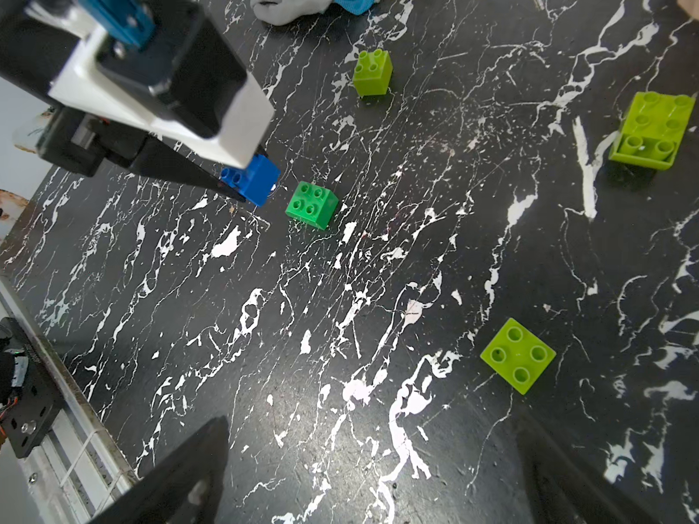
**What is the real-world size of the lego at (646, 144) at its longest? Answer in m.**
0.048

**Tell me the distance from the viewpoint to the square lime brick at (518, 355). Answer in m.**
0.184

